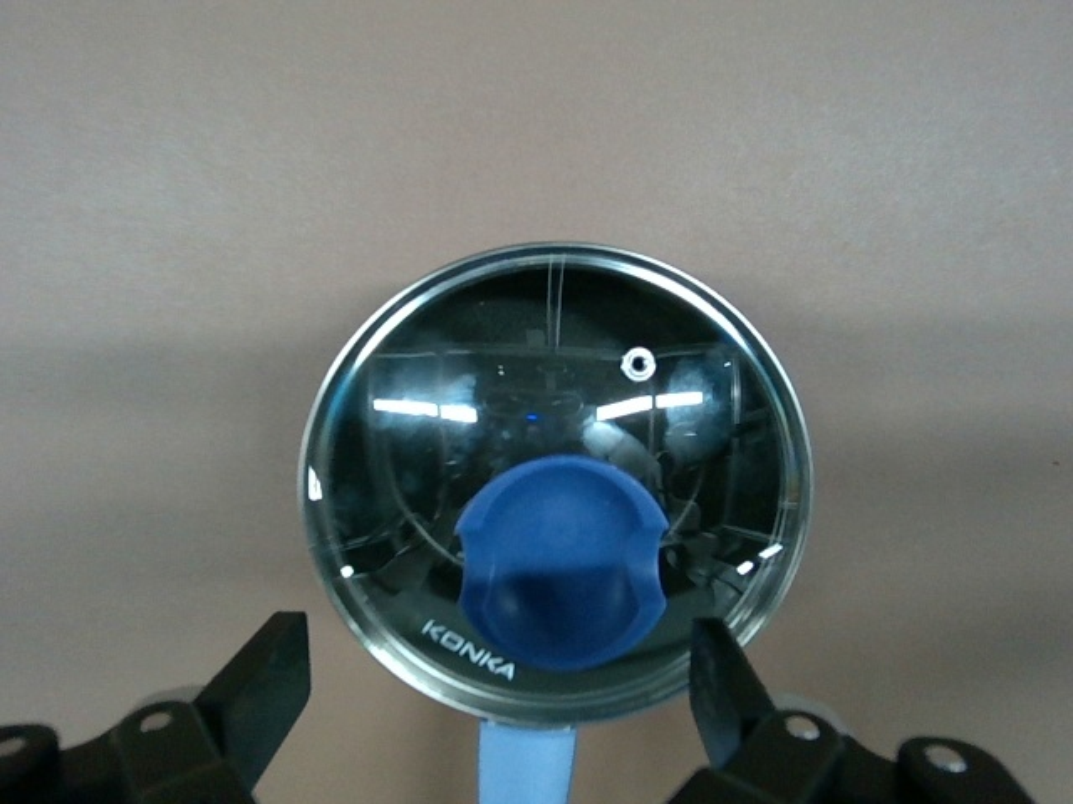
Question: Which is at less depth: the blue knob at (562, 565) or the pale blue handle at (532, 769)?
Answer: blue knob

